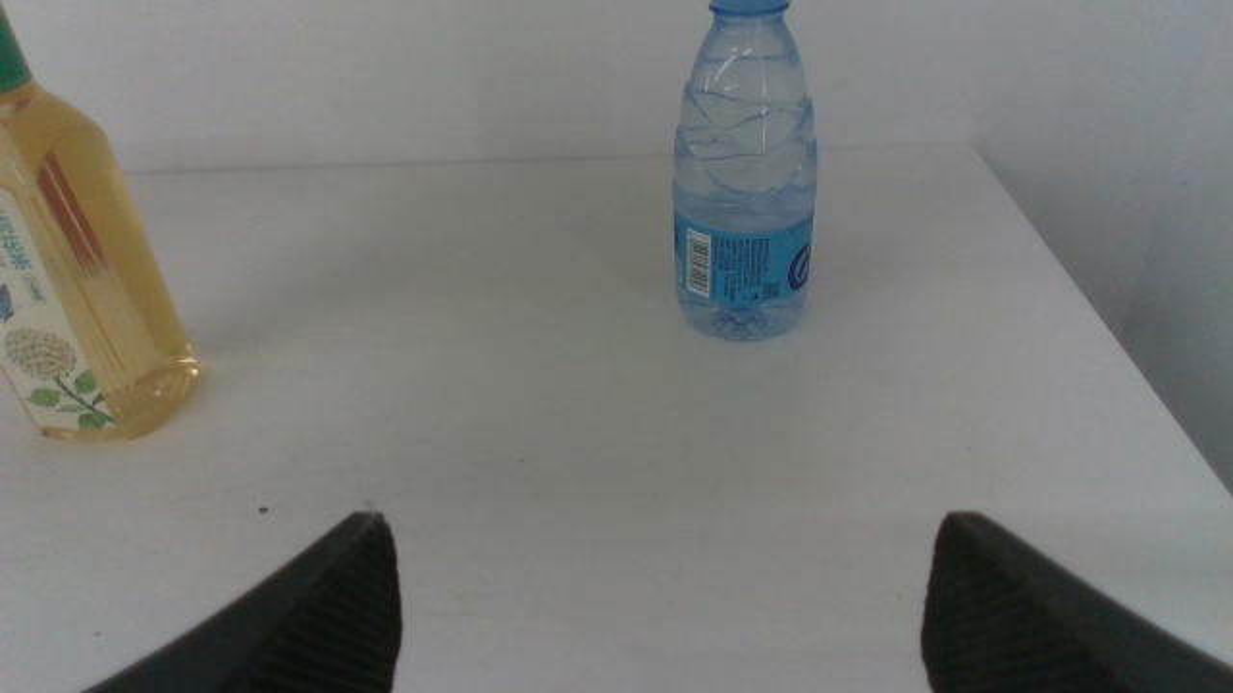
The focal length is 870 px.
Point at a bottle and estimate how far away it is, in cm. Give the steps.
Pixel: (746, 147)
Opposite edges: (675, 170), (815, 170)
Size in the image = 815 - 675 = 140 px
Real size ≈ 6.1 cm
Depth = focal length × real size / size in the image = 870 × 6.1 / 140 = 37.9 cm
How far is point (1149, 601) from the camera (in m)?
0.293
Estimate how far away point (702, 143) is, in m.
0.373
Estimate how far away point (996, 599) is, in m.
0.098
